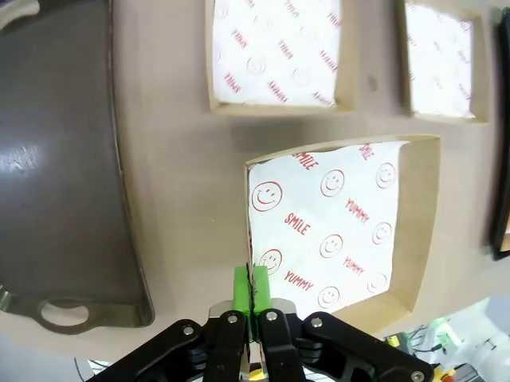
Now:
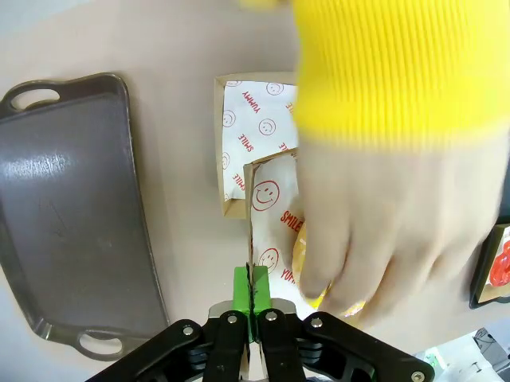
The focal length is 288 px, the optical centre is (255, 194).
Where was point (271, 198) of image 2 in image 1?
moved
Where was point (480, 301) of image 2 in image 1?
[502, 250]
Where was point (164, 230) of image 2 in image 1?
[140, 148]
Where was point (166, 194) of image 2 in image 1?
[145, 102]
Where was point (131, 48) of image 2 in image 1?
out of view
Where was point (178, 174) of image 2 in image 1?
[160, 77]
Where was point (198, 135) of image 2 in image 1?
[186, 32]
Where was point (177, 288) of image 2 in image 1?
[154, 229]
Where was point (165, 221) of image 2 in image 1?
[142, 136]
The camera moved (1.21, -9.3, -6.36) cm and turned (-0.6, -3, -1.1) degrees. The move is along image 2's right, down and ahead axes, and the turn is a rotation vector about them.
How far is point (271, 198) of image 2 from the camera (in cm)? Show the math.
Same point in image 1: it moved, so can't triangulate
Depth by eye ≈ 13.8 cm
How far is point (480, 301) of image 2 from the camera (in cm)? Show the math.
Same point in image 1: (502, 250)
Lens distortion: too large to triangulate
Depth by eye ≈ 36.0 cm
